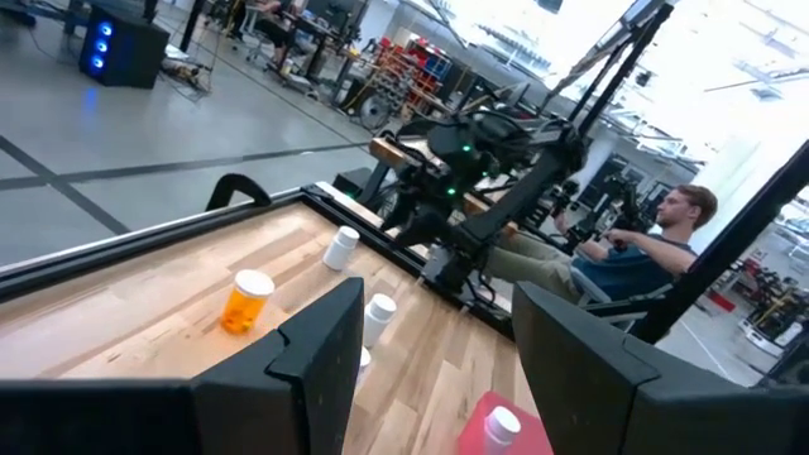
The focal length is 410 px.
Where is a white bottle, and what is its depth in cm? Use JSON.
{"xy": [346, 238], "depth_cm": 69.9}
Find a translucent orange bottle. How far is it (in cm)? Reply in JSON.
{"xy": [254, 286], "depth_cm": 46.8}
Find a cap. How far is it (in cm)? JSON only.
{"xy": [383, 305], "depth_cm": 56.6}
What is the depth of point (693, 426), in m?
0.049
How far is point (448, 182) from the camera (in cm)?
64.7
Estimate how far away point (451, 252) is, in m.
0.872
